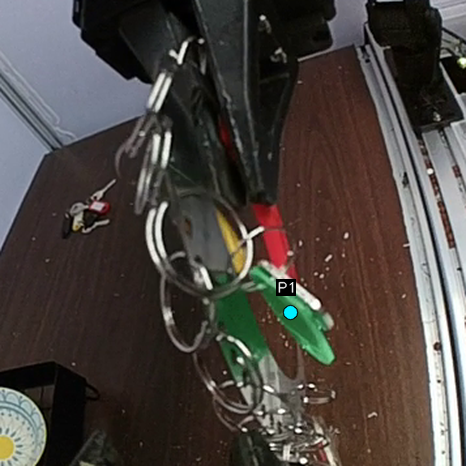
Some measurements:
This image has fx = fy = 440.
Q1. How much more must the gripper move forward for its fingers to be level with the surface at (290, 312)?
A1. 20 mm

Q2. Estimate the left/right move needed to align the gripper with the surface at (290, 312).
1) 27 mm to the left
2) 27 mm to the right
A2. 2

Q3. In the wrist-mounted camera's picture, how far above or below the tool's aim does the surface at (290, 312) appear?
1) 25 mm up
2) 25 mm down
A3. 1

